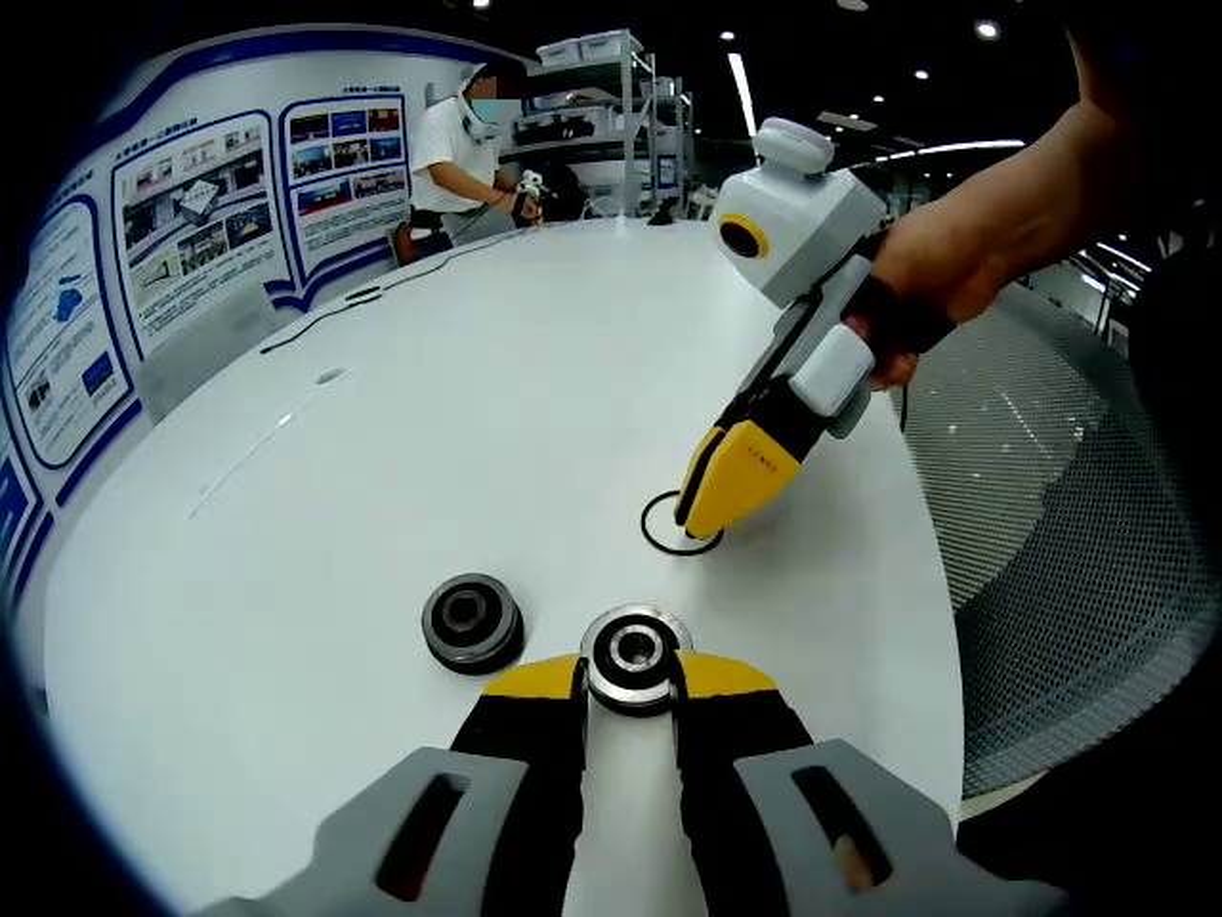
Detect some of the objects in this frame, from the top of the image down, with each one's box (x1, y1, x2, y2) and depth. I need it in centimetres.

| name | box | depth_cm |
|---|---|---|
| white plastic bin | [655, 124, 680, 155] | 255.7 |
| white plastic bin | [569, 159, 649, 189] | 212.1 |

